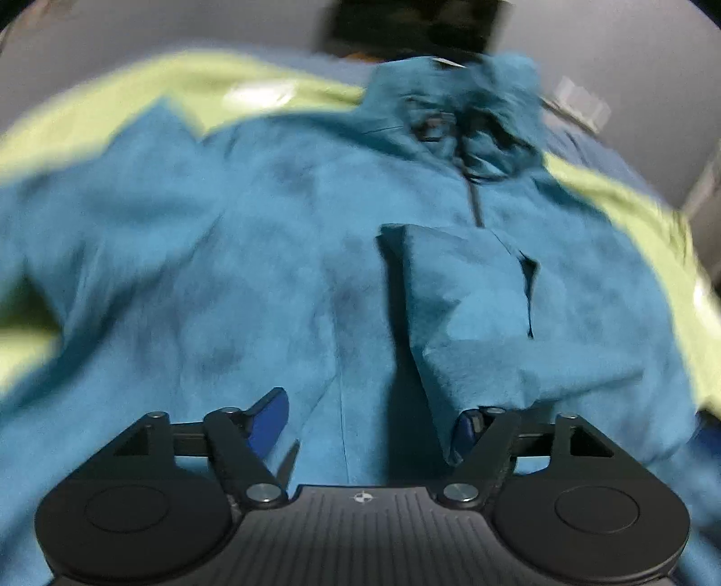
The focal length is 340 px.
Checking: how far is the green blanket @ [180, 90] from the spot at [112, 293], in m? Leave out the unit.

0.420

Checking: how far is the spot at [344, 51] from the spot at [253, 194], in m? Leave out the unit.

1.797

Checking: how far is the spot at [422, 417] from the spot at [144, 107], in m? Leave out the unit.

0.502

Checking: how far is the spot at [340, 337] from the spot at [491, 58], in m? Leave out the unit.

0.461

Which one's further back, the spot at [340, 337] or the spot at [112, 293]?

spot at [340, 337]

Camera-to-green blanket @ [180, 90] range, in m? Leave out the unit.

0.369

